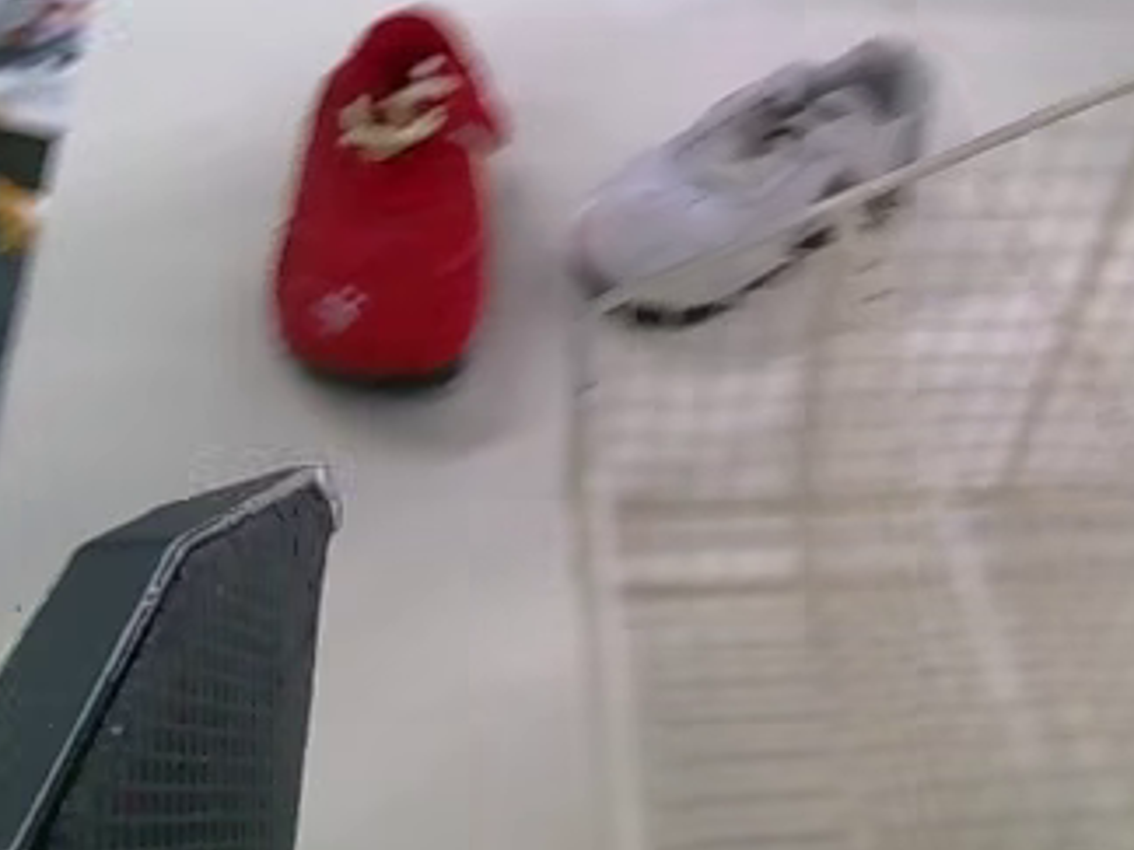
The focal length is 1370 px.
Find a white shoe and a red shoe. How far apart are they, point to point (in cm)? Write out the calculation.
White shoe: at (698, 225), depth ≈ 48.5 cm
Red shoe: at (379, 278), depth ≈ 45.0 cm
Difference in the image plane ≈ 10.7 cm
Depth difference = 48.5 - 45.0 = 3.5 cm
Distance = sqrt(difference in the image plane^2 + depth difference^2) = sqrt(10.7^2 + 3.5^2) = 11.3 cm
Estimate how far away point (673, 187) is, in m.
0.496
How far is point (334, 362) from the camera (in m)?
0.441
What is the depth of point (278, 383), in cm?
45.9
